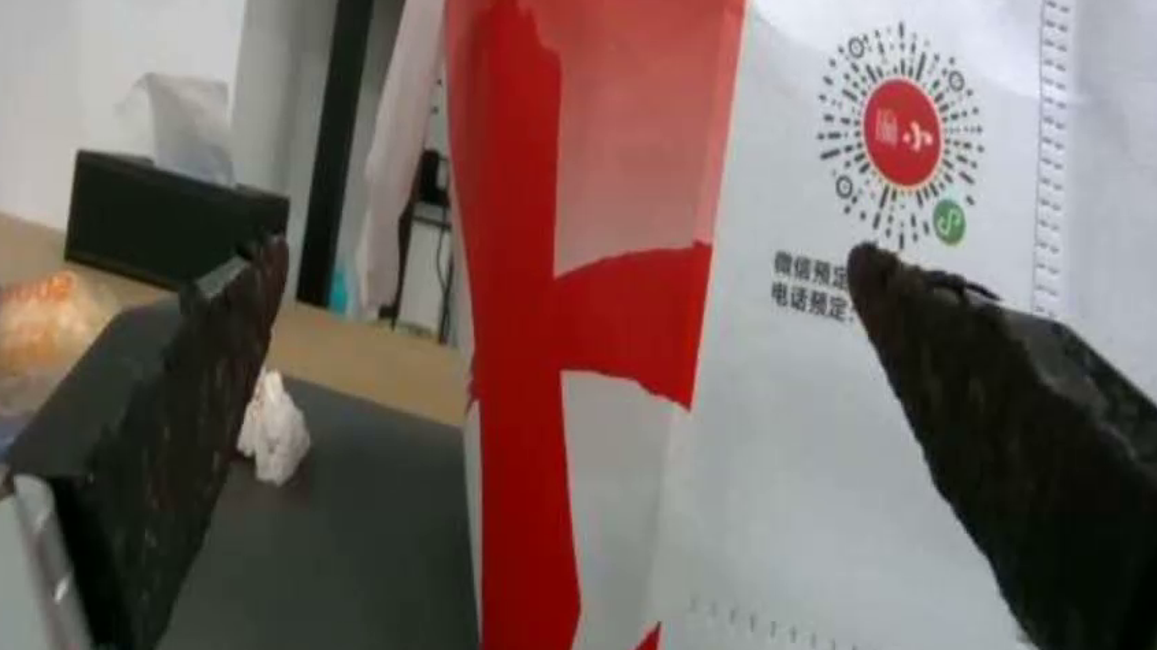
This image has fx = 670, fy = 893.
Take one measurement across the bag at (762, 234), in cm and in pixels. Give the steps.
True size ≈ 22.7 cm
Opposite edges: (365, 229), (1096, 239)
Size in pixels = √((1096 - 365)² + (239 - 229)²) = 731 px
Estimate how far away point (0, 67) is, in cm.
87.0
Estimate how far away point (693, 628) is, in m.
0.167
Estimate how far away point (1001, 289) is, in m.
0.173
